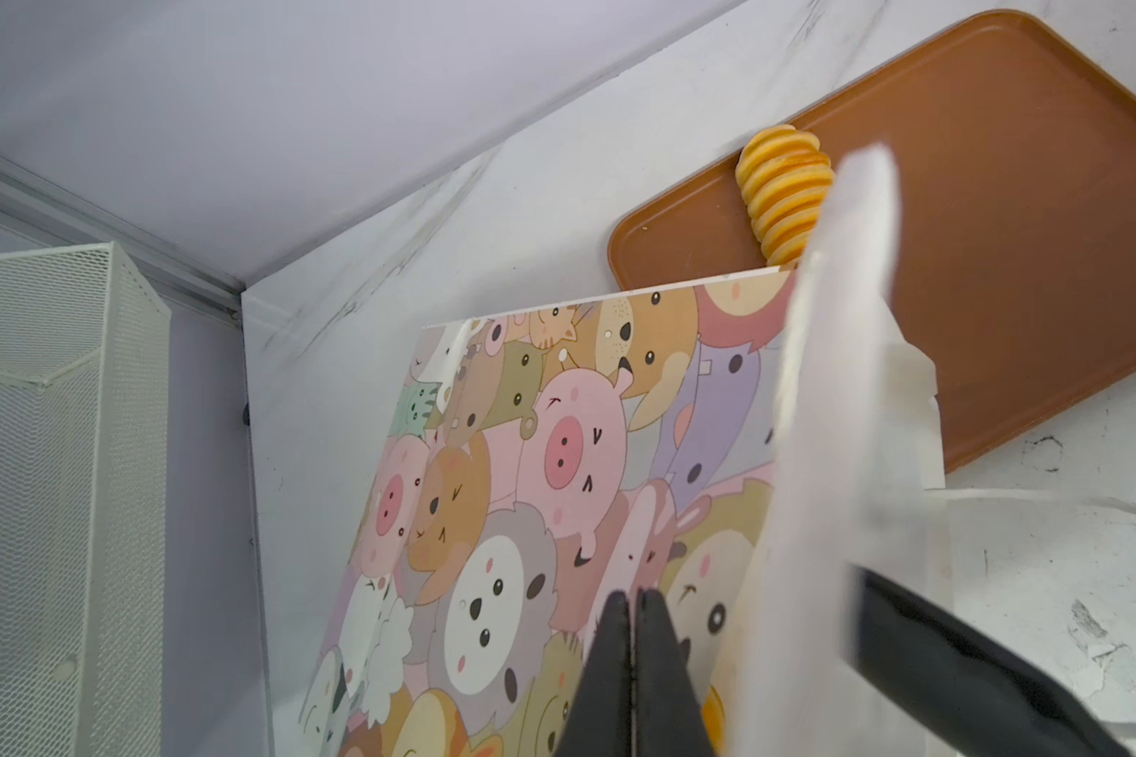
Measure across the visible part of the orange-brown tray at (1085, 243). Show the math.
Actual size ≈ 28.2 cm
Edge pixels: (946, 29), (1135, 370)
Apparent size = √((1135 − 946)² + (370 − 29)²) = 390 px
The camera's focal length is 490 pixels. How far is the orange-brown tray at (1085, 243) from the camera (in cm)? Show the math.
Distance from the camera = focal length × actual size / apparent size = 490 × 28.2 / 390 = 35.4 cm
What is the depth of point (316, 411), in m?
0.435
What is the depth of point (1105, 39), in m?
0.375
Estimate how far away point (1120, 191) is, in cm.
33.1
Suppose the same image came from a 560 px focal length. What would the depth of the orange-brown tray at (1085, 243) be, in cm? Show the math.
Distance from the camera = focal length × actual size / apparent size = 560 × 28.2 / 390 = 40.5 cm
